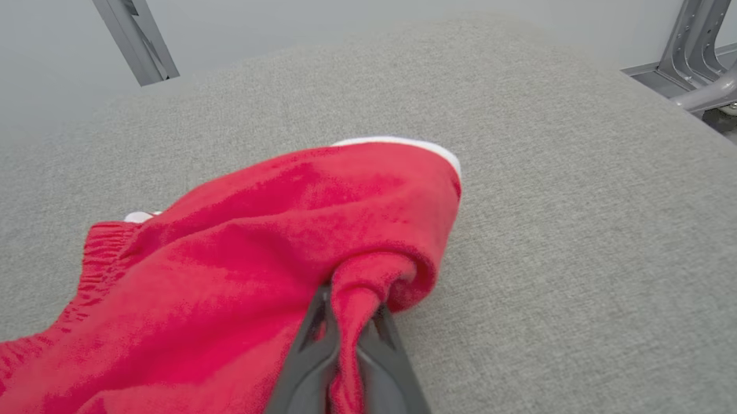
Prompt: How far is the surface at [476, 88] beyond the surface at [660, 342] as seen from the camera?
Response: 13.8 cm

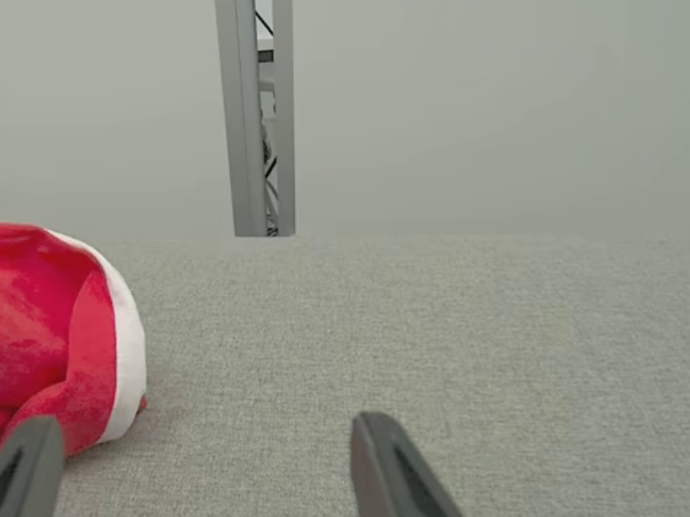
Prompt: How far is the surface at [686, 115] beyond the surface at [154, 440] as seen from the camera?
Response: 44.9 cm

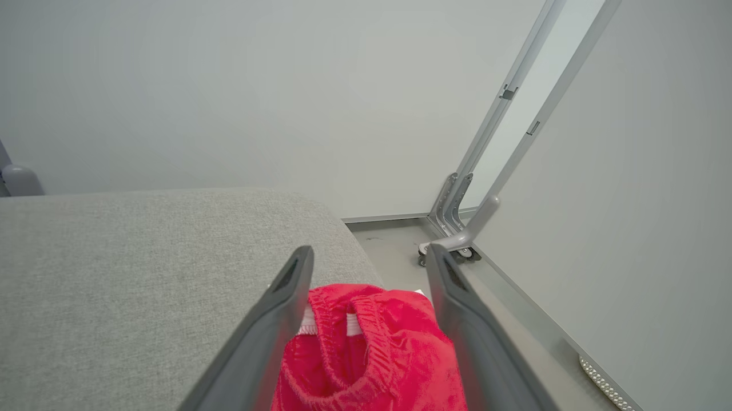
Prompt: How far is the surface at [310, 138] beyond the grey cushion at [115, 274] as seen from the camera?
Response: 39.3 cm

